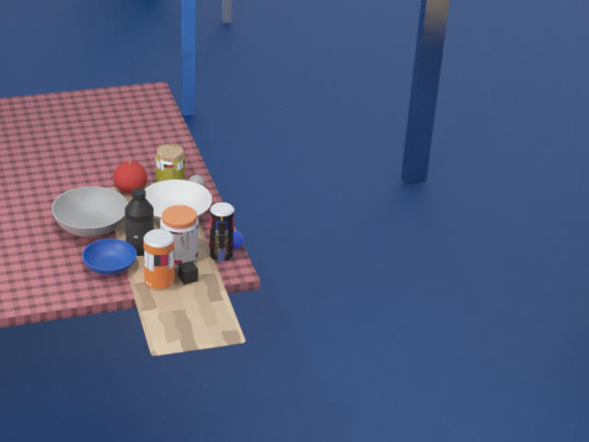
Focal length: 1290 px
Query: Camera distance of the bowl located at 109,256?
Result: Around 2.94 m.
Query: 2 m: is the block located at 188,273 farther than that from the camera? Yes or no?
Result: yes
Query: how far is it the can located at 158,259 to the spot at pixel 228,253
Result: It comes to 0.20 m.
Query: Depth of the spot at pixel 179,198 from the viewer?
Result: Approximately 3.14 m.
